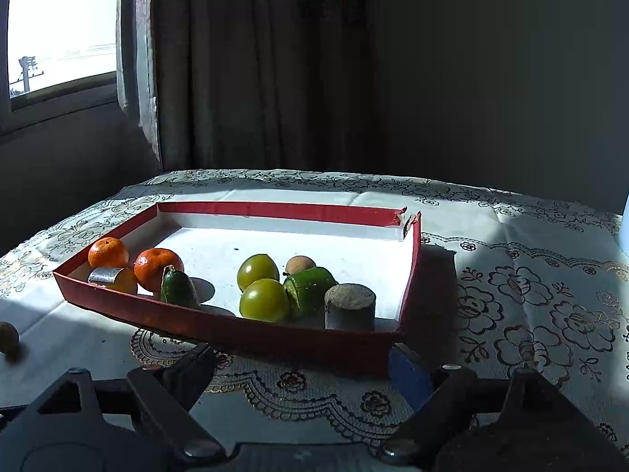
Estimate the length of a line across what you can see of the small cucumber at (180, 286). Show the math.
Physical size ~ 2.6 cm
Edge pixels: (161, 283), (195, 290)
Size in the image = sqrt((195 - 161)**2 + (290 - 283)**2) = 35 px
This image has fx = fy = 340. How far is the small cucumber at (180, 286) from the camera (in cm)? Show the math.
Distance = focal length * physical size / size in the image = 340 * 2.6 / 35 = 25.3 cm
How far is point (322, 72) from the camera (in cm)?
103.2
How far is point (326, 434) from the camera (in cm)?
16.4
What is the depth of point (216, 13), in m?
0.653
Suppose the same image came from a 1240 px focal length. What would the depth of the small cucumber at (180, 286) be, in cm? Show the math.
Distance = focal length * physical size / size in the image = 1240 * 2.6 / 35 = 92.1 cm
